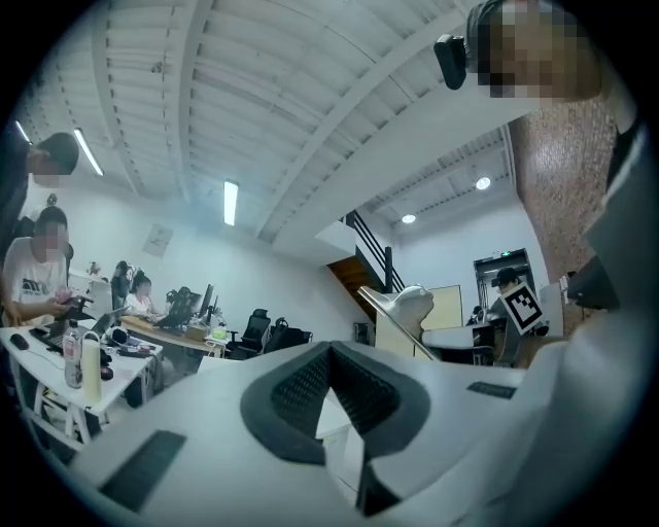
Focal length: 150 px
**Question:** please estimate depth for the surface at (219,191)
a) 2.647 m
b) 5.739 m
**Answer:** a

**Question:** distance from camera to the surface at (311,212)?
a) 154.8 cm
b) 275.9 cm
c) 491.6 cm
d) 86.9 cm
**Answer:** b

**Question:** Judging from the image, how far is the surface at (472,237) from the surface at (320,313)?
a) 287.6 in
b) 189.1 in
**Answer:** a

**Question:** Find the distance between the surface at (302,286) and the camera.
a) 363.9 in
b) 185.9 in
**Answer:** b

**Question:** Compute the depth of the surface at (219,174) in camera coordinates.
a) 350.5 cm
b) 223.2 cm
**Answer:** b

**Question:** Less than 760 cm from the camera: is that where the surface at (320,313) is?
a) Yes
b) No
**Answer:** a

